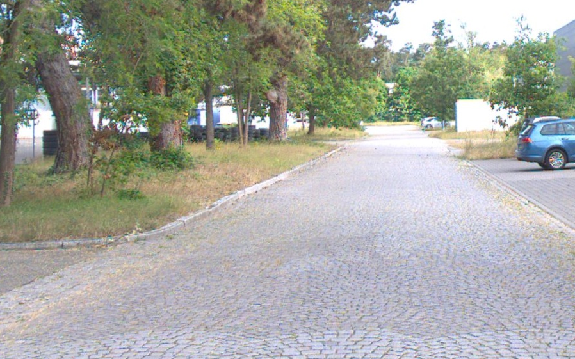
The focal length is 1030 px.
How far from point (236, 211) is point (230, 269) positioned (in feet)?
28.0

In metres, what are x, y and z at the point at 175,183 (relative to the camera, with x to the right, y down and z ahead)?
(-2.30, 0.06, 21.90)

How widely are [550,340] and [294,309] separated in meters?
2.26

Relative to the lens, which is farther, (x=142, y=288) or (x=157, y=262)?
(x=157, y=262)

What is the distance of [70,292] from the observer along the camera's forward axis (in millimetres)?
10449

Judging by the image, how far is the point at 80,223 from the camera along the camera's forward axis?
14817mm

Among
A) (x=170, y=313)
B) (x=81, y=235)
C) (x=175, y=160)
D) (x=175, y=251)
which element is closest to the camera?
(x=170, y=313)

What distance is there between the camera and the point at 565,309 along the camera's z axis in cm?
818

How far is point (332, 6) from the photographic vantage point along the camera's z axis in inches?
1811

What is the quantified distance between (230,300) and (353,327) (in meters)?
1.81

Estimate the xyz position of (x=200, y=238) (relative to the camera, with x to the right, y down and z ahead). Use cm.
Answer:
(-118, 77, 1450)

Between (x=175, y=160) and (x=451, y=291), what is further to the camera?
(x=175, y=160)

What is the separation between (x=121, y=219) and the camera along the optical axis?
1530 centimetres

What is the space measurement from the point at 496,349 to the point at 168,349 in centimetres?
219

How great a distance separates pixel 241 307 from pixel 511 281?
2.68m

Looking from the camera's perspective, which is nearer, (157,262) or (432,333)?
(432,333)

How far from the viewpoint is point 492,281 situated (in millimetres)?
9598

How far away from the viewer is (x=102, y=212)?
15.9 m

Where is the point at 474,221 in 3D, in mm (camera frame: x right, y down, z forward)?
(2799, 612, 15427)

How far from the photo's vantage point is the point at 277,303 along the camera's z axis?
8.75m

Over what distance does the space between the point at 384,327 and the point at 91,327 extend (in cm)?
226

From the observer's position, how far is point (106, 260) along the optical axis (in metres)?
12.9

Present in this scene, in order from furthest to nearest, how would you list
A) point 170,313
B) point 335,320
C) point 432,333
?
point 170,313 → point 335,320 → point 432,333
